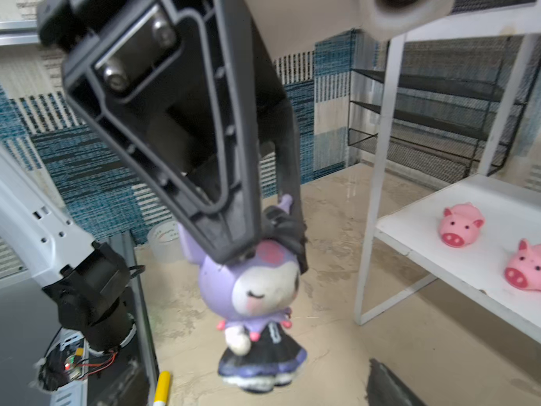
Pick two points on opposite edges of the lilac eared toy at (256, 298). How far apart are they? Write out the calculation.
Physical size ≈ 2.9 cm
Edge pixels: (213, 311), (298, 286)
Size in the image = √((298 - 213)² + (311 - 286)²) = 89 px
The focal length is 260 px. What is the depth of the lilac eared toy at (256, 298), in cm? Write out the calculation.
Distance from the camera = focal length · physical size / size in the image = 260 · 2.9 / 89 = 8.5 cm
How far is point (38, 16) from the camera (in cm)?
8.6
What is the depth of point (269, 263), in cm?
8.3
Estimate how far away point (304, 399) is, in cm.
31.6
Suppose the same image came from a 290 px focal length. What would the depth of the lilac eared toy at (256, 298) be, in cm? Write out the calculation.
Distance from the camera = focal length · physical size / size in the image = 290 · 2.9 / 89 = 9.4 cm
